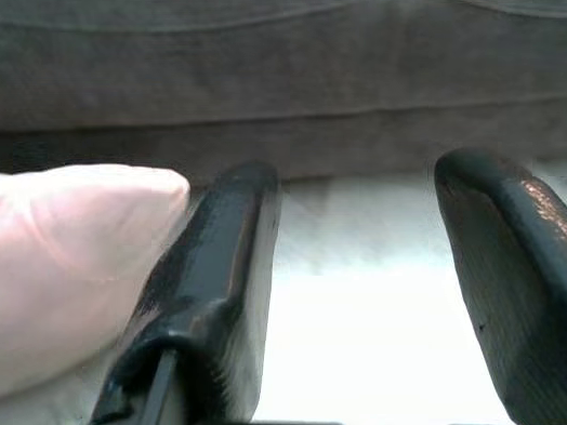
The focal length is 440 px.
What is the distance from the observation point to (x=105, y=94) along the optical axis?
1.455 feet

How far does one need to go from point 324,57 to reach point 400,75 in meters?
0.093

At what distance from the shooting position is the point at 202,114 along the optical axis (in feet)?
1.580

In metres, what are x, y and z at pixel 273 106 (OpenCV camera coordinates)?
(-0.012, -0.120, 0.489)

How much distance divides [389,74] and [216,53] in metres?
0.190

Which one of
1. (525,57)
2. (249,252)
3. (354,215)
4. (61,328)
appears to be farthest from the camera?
(354,215)

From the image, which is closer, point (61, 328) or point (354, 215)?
point (61, 328)

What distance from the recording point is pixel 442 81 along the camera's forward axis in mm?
496

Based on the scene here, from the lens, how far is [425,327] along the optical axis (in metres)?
0.595

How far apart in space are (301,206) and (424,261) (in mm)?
212

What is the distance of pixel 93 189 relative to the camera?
367mm

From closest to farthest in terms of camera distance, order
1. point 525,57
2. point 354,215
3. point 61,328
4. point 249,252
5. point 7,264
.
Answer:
point 249,252 → point 7,264 → point 61,328 → point 525,57 → point 354,215

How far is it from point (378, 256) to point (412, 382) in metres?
0.183

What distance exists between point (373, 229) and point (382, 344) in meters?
0.188

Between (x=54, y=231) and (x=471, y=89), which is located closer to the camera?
(x=54, y=231)

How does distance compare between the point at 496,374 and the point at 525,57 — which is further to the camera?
the point at 525,57

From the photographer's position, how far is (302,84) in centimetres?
47.1

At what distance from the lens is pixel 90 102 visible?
44.8 cm

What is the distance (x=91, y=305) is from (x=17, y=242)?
103 mm

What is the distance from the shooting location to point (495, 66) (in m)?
0.489

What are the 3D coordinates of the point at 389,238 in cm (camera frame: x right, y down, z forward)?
(16.5, 3.9, 68.9)

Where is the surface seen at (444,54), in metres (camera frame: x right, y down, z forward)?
(0.176, -0.174, 0.469)

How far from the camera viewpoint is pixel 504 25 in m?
0.454
